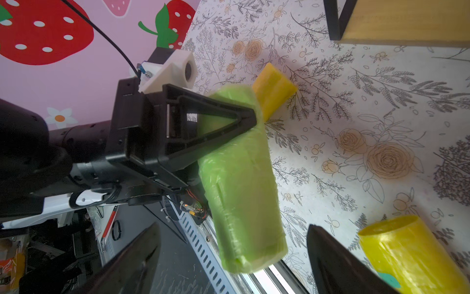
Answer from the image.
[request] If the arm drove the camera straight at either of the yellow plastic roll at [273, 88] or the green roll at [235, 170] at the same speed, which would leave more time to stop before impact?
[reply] the yellow plastic roll
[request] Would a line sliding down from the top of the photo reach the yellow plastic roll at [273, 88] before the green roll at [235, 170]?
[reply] yes
